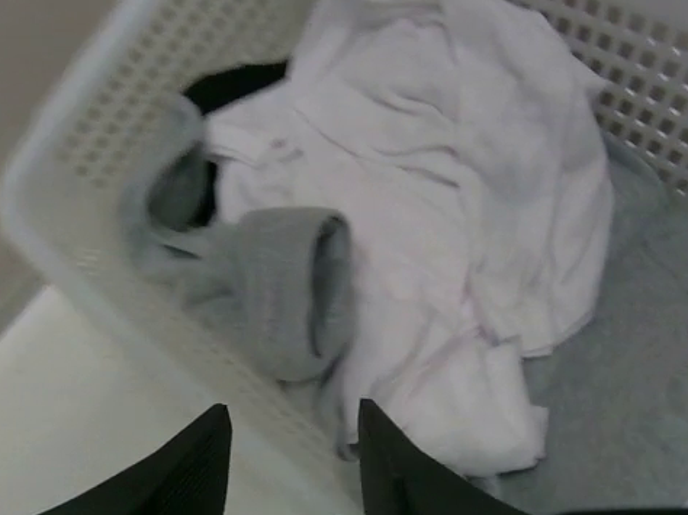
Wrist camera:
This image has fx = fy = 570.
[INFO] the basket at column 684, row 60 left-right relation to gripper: right
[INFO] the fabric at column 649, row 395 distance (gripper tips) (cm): 21.5
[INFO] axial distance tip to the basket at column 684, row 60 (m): 0.159
